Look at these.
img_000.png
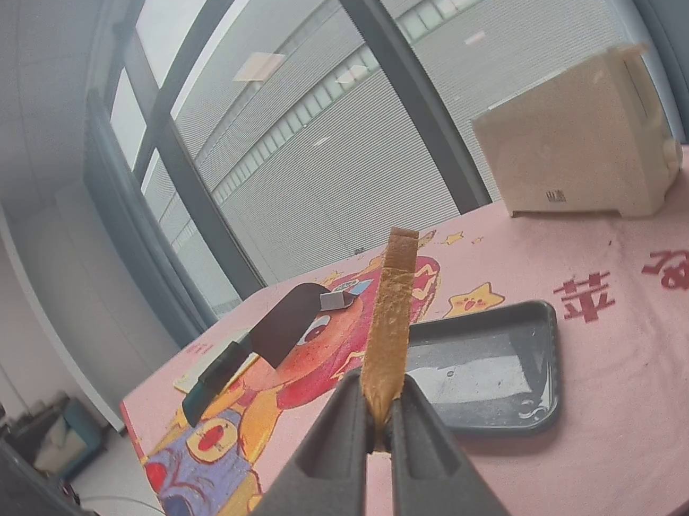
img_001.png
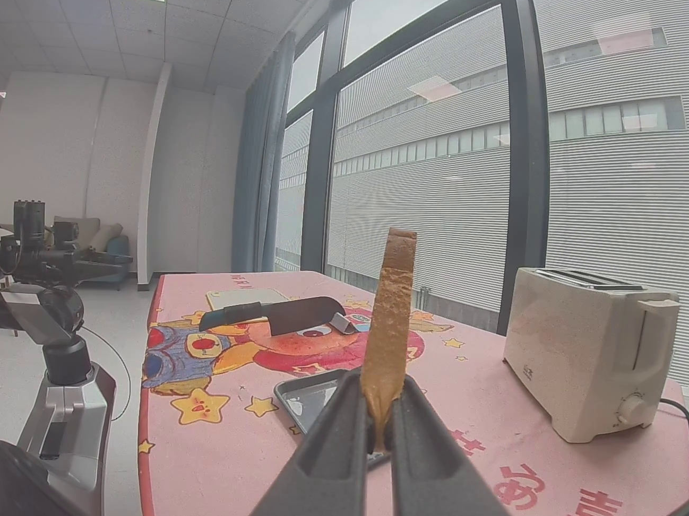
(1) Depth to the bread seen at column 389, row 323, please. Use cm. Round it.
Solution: 8
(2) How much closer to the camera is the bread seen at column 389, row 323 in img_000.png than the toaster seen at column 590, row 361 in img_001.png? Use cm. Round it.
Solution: 13
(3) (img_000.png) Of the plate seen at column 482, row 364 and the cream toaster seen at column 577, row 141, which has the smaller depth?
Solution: plate
